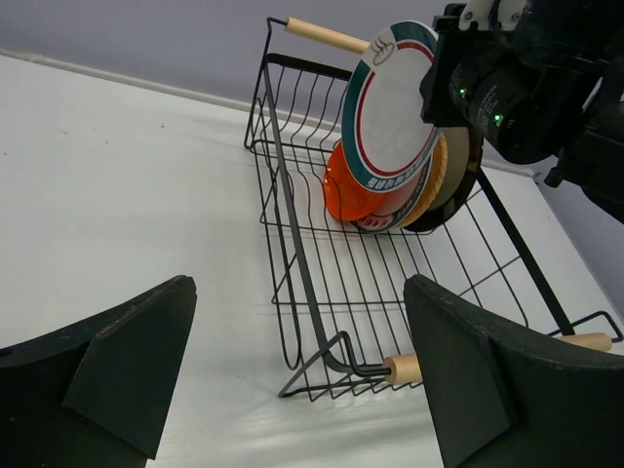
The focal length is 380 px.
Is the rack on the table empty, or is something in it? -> The rack is partly filled, with several round items at one end.
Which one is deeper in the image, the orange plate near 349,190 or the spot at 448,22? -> the orange plate near 349,190
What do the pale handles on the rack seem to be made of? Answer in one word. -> Wood
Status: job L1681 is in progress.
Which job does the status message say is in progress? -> Job L1681
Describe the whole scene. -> A black wire rack with pale handles stands on a white table, with several plates gathered at its far end. A dark robot arm reaches in from the upper right beside a white plate with a teal and red rim. Two dark gripper fingers show along the bottom of the view.
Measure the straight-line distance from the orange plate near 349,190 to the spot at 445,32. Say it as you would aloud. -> two hundred ninety-one millimetres
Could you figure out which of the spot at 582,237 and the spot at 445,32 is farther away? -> the spot at 582,237
